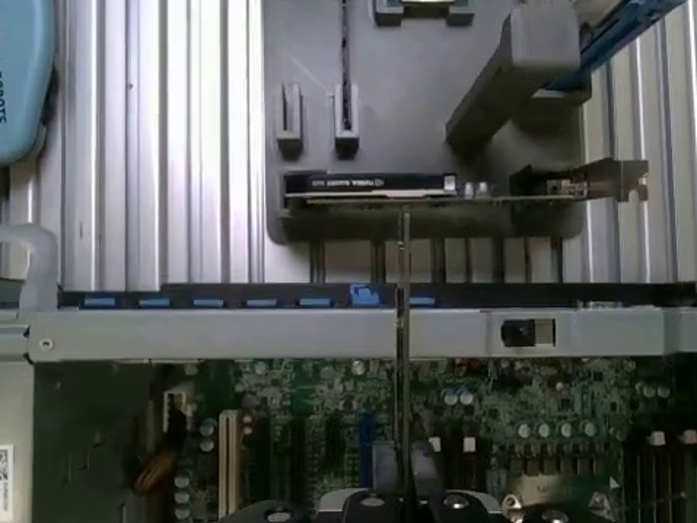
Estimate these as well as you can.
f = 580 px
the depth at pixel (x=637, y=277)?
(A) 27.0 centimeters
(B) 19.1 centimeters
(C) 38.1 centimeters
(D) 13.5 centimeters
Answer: (C)
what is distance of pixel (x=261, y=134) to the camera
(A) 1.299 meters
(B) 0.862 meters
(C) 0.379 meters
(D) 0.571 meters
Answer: (C)
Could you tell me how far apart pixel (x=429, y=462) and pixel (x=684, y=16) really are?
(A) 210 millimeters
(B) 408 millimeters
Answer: (B)
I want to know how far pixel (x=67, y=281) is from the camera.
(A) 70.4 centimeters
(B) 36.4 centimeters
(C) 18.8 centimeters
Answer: (B)
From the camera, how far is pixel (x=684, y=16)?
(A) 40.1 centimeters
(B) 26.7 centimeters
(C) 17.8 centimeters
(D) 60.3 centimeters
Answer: (A)
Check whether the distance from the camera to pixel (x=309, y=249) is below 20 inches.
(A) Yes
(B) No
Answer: (A)
